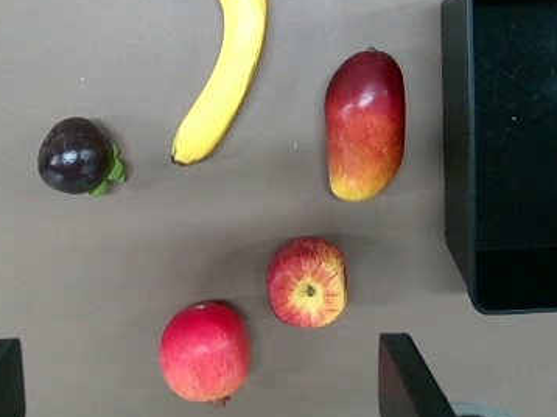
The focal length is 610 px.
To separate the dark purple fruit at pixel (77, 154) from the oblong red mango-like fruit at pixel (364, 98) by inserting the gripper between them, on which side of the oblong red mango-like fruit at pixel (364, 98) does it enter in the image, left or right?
left

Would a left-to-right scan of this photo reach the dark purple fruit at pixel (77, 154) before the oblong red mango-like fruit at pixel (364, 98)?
yes

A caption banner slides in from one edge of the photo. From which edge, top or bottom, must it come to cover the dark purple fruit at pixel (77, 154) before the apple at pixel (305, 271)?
top

